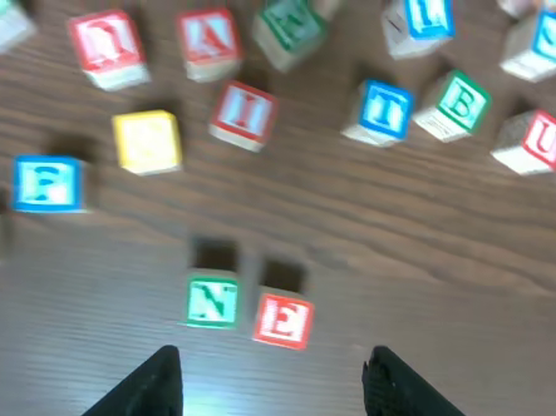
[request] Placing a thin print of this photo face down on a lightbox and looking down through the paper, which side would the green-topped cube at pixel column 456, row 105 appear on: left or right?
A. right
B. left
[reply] B
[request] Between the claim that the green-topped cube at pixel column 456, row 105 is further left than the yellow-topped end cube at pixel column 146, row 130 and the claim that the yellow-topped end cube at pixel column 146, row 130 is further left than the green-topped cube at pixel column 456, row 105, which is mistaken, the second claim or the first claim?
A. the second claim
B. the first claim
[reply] B
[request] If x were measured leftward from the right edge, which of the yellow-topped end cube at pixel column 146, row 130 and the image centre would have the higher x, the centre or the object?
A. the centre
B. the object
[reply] B
